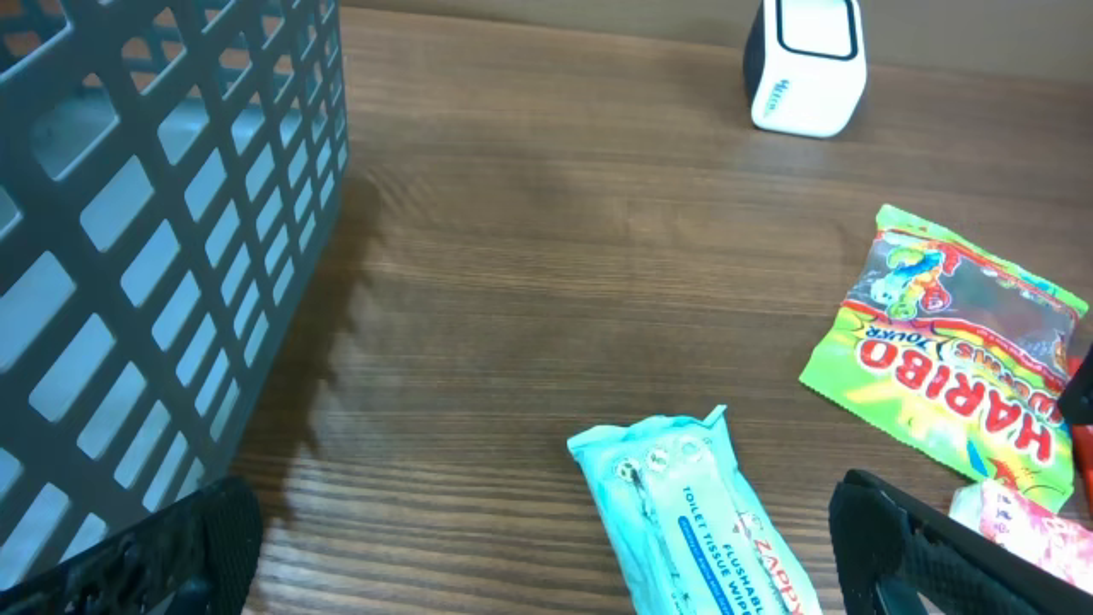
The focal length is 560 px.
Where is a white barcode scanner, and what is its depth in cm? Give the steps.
Pixel: (806, 41)
Edge pixels: (743, 69), (866, 69)
Apparent size = 866 - 743 = 123 px
Actual size ~ 10.4 cm
Depth = focal length * actual size / apparent size = 560 * 10.4 / 123 = 47.3 cm
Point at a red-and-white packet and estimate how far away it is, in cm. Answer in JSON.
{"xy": [1046, 538], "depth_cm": 25.3}
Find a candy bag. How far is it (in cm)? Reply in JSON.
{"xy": [940, 357], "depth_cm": 32.7}
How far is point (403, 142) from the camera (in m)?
0.44
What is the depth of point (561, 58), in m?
0.55
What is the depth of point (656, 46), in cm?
58.6
